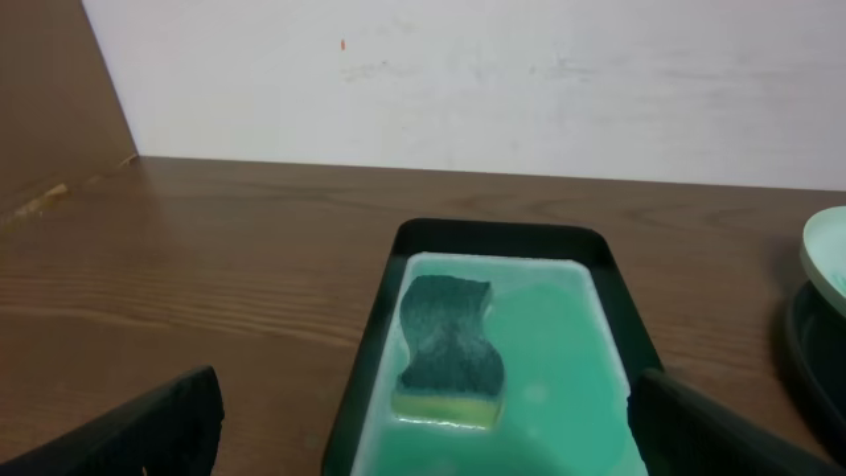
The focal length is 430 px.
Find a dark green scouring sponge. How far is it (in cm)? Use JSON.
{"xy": [447, 392], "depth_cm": 28.5}
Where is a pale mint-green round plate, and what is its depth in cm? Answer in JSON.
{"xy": [824, 237], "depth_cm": 38.2}
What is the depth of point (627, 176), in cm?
58.7
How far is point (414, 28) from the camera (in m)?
0.526
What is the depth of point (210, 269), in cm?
41.7
